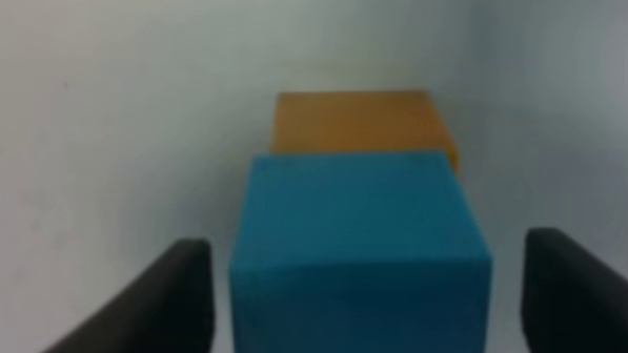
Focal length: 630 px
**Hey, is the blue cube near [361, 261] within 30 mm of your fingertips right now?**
yes

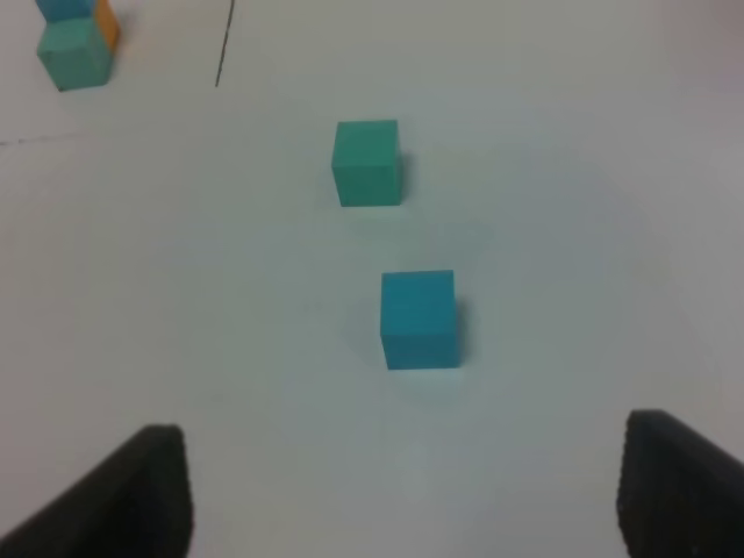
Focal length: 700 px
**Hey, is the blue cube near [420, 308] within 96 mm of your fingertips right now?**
no

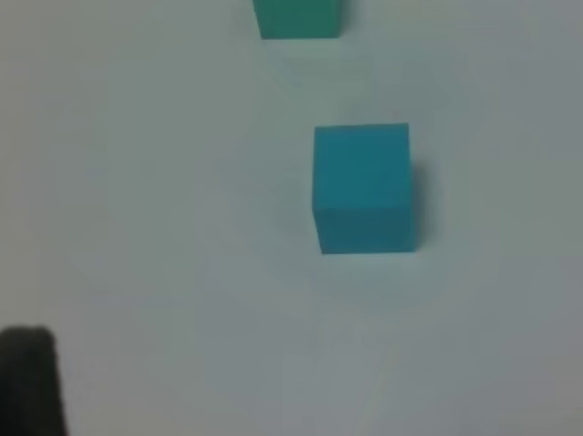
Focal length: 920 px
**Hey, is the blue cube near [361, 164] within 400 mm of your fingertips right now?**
yes

